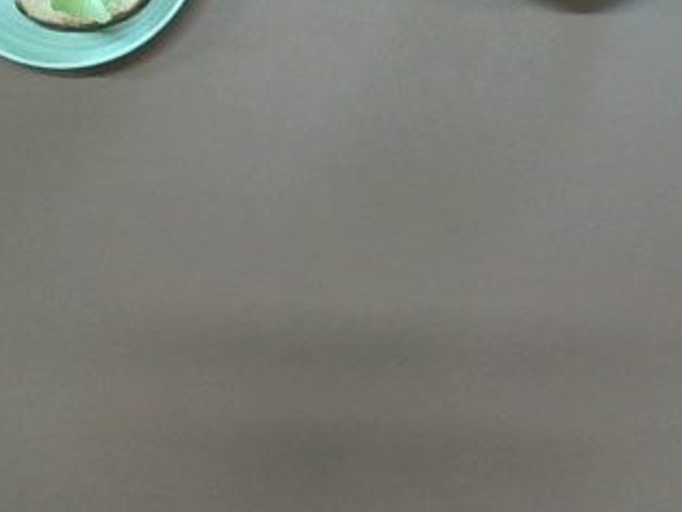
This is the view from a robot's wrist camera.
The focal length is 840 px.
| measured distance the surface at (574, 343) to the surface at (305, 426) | 196 millimetres |
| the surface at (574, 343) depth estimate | 572 millimetres |
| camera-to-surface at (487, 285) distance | 572 millimetres |
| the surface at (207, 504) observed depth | 609 millimetres |
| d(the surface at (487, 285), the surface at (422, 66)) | 154 millimetres |
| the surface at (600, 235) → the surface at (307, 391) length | 229 millimetres |
